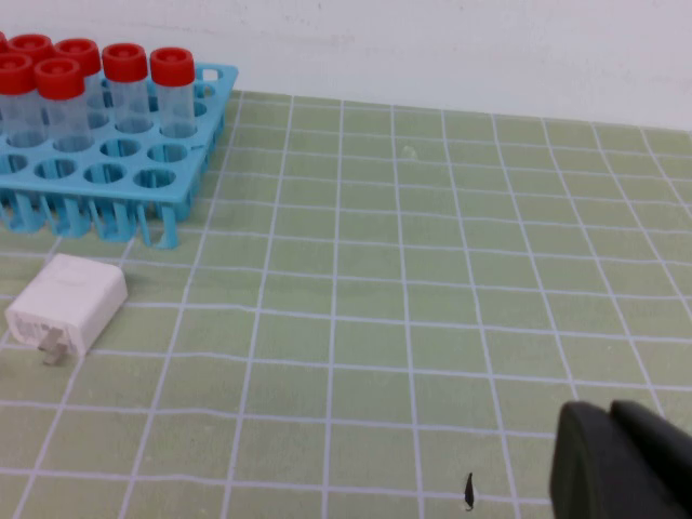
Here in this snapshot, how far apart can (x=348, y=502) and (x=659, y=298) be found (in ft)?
0.887

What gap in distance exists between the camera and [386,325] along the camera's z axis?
41.2 cm

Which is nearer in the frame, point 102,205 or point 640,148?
point 102,205

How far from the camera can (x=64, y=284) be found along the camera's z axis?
1.237ft

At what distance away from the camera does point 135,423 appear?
13.59 inches

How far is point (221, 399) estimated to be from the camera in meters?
0.361

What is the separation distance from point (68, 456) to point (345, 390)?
147 mm

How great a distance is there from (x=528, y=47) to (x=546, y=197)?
151mm

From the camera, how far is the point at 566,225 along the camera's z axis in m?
0.510

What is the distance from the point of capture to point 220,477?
1.071 ft

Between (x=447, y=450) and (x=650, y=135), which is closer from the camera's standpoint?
(x=447, y=450)

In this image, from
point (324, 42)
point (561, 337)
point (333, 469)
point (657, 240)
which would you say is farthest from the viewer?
point (324, 42)

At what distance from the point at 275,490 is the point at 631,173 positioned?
426 mm

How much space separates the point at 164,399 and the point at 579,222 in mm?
340

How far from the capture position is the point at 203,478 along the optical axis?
0.326 metres

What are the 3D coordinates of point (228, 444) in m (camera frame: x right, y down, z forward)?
(-0.056, 0.093, 0.341)

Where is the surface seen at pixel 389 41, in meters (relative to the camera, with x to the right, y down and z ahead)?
(0.047, -0.203, 0.590)

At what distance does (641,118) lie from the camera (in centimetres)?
63.1

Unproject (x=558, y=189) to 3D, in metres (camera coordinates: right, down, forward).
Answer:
(0.183, -0.064, 0.545)

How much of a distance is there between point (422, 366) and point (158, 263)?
0.187 m

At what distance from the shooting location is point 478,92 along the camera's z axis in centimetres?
61.8

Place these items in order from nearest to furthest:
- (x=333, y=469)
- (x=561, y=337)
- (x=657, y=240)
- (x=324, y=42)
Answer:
(x=333, y=469)
(x=561, y=337)
(x=657, y=240)
(x=324, y=42)

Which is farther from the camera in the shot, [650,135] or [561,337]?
[650,135]
